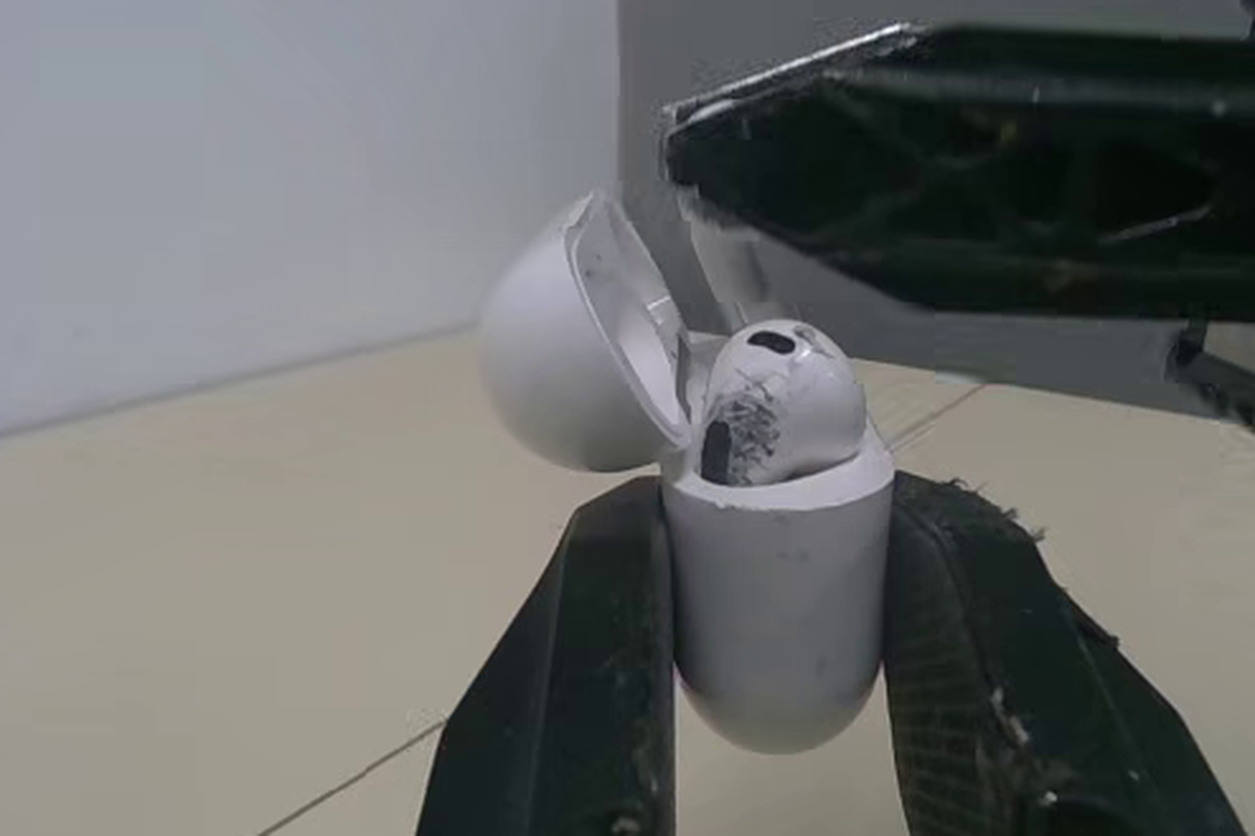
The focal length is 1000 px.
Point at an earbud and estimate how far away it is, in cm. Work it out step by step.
Location: (783, 418)
Edge pixels: (704, 402), (865, 402)
Apparent size = 865 − 704 = 161 px
Actual size ≈ 1.3 cm
Distance = focal length × actual size / apparent size = 1000 × 1.3 / 161 = 8.1 cm
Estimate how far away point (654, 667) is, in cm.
6.7
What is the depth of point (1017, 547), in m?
0.075
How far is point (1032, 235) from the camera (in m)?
0.094
